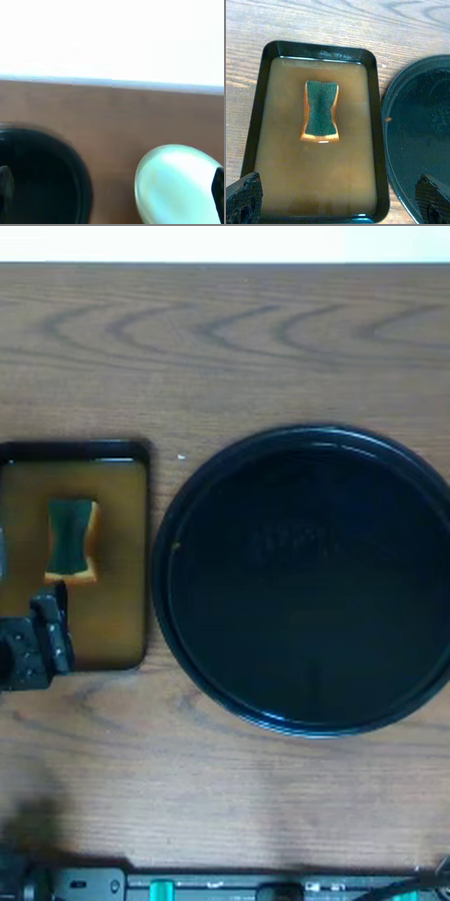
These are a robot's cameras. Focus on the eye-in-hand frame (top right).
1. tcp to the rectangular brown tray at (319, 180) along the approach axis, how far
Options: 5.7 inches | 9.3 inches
5.7 inches
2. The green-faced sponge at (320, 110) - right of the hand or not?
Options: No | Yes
No
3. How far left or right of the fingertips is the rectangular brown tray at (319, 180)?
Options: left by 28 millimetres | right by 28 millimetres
left by 28 millimetres
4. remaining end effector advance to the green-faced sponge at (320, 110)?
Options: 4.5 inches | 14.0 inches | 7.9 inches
7.9 inches
